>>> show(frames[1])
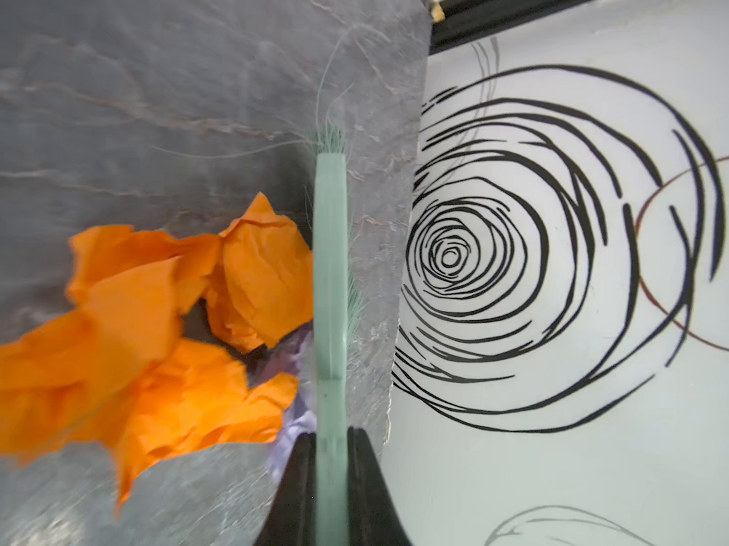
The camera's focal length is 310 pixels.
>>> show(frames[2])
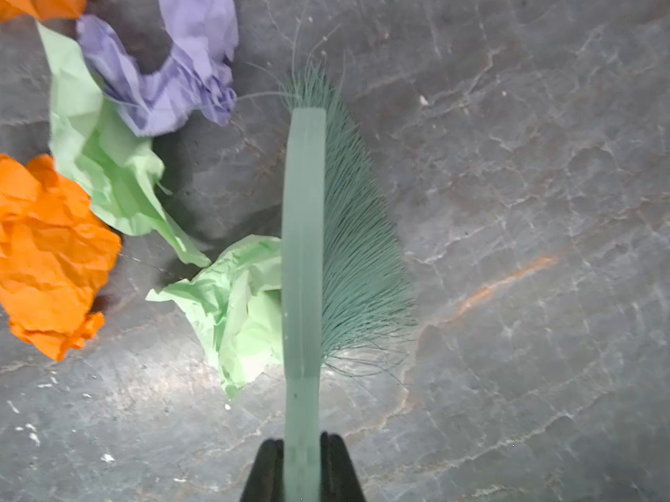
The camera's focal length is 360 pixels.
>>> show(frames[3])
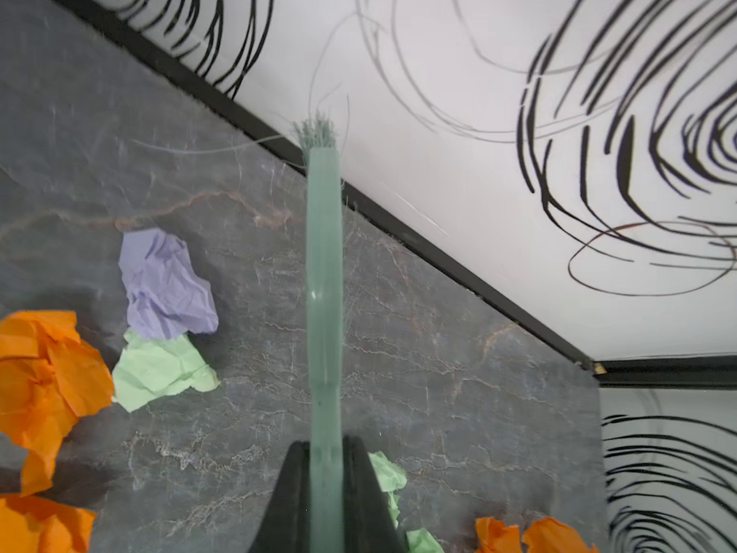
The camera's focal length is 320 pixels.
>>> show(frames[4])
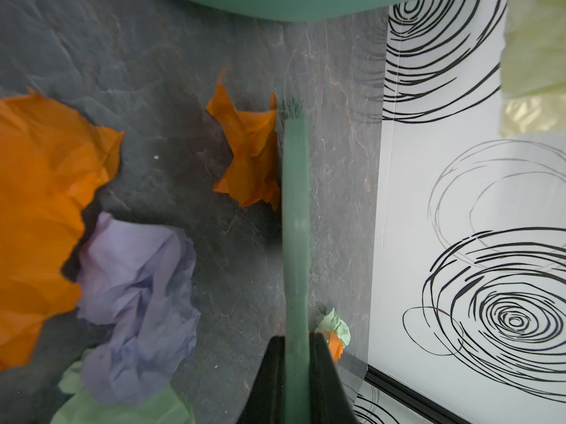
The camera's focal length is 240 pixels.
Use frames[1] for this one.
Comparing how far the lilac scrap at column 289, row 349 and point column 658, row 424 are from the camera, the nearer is the lilac scrap at column 289, row 349.
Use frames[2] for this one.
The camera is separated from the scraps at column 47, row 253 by 14.9 cm.
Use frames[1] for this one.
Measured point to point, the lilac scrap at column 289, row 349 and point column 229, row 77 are 12.0 cm apart.
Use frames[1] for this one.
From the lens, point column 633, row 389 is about 24.8 cm away.
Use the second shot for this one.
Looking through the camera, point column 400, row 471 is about 20.7 cm away.
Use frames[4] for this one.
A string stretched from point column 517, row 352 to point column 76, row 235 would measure 63.4 cm.
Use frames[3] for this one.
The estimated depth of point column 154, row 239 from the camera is 18.4 cm.
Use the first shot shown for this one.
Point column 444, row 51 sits 33.3 cm from the camera.
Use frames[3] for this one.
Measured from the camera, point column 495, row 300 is 43.5 cm away.
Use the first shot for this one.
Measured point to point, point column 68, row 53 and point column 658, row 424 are 37.1 cm apart.
